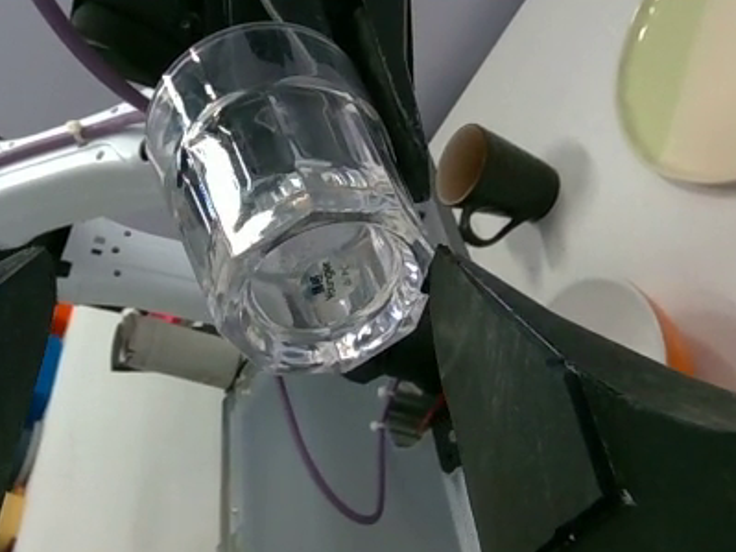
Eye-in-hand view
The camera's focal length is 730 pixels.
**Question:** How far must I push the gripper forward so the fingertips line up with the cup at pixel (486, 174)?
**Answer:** 270 mm

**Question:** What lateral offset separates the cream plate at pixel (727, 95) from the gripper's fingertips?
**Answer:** 288 mm to the right

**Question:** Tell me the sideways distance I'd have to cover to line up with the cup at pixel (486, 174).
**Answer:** 169 mm to the right

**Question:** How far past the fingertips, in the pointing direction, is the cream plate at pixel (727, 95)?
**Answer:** 243 mm

